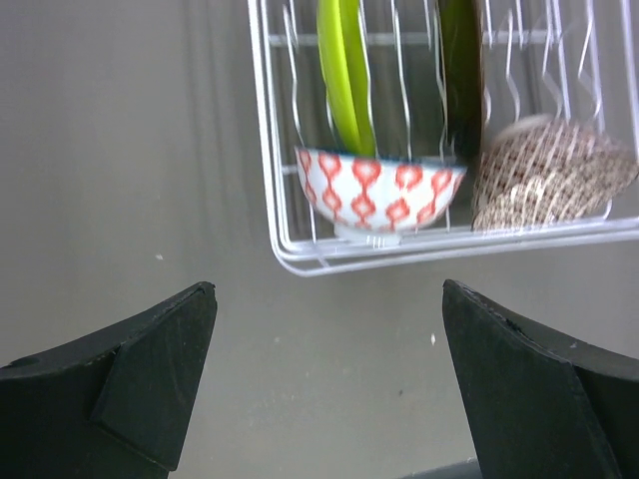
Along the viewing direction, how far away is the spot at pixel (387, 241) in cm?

About 26.3 centimetres

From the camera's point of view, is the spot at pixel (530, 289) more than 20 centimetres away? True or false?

True

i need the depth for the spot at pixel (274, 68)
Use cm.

About 34.2 centimetres

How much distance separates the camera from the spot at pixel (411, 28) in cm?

About 36.1 centimetres

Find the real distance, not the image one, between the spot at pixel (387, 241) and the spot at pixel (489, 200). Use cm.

About 8.1 centimetres

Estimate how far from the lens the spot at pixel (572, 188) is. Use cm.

About 27.4 centimetres

